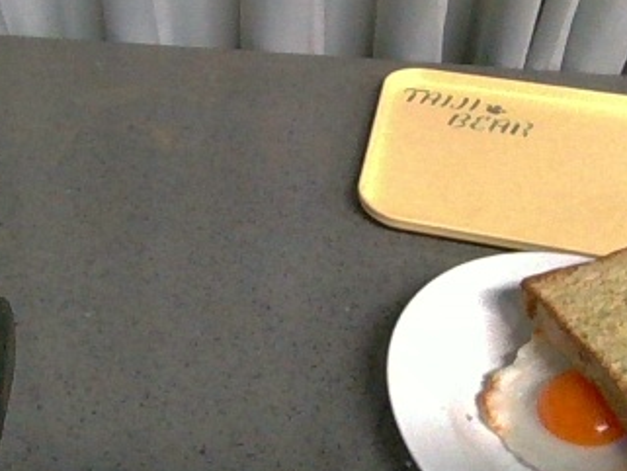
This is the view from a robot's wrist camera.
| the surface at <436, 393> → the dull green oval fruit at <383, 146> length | no dull green oval fruit in view |
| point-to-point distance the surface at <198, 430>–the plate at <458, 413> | 0.127 m |
